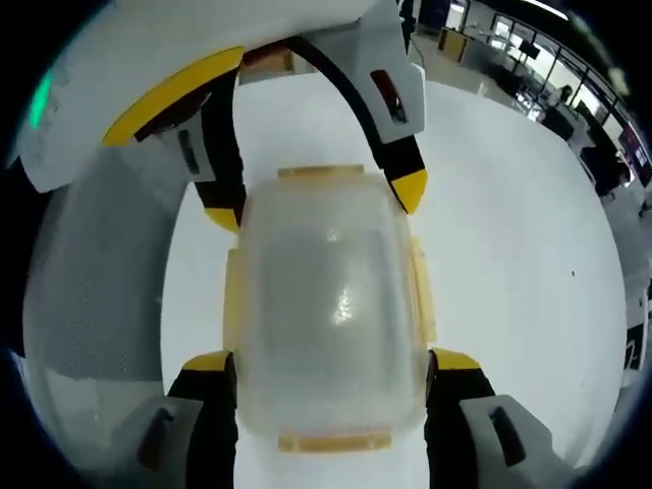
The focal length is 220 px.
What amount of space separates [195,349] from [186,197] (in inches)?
7.54

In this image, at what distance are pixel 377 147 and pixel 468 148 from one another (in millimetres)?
304

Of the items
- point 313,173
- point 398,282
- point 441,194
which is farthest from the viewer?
point 441,194

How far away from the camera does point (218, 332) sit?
176mm

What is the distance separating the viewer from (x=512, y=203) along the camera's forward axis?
0.748ft

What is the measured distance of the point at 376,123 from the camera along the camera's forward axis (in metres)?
0.068

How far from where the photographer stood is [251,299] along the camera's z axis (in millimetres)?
130

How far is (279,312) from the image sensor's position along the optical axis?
133 millimetres

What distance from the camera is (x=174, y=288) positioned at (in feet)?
0.628

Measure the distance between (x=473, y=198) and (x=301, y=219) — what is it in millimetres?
223

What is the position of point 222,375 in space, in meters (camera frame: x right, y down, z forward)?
(-0.046, 0.053, 0.073)

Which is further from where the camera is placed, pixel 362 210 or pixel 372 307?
pixel 362 210

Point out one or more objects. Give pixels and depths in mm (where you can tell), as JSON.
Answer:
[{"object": "chair", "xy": [601, 170]}, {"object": "table", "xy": [520, 256]}, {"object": "container", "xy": [326, 307], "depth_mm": 136}]

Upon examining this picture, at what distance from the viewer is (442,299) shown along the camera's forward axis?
184 mm

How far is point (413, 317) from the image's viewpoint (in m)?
0.131

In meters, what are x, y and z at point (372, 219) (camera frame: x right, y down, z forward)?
(0.032, -0.024, 0.156)

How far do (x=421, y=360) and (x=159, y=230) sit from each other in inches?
12.04

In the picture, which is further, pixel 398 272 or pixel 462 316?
pixel 462 316
